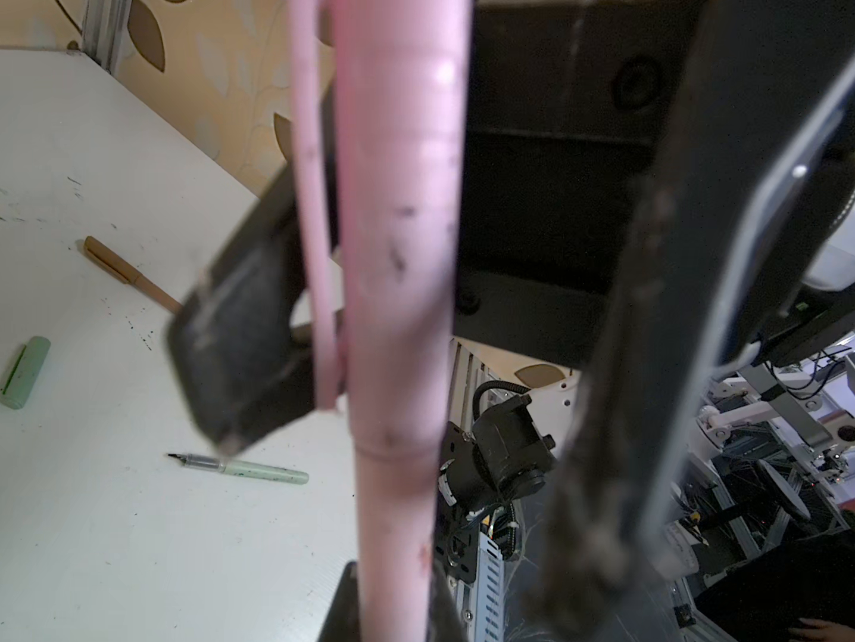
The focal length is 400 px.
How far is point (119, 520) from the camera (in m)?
0.284
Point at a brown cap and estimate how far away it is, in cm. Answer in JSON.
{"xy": [107, 257], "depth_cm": 39.5}
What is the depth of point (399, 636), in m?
0.066
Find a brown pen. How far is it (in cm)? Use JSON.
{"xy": [153, 291], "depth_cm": 40.7}
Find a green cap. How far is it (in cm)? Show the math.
Position in the image: (24, 371)
Endpoints: (7, 406), (43, 337)
Size in the image = √((43 − 7)² + (406 − 337)²) = 78 px
True size ≈ 5.6 cm
Distance from the camera = focal length × true size / size in the image = 400 × 5.6 / 78 = 28.7 cm
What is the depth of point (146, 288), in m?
0.405
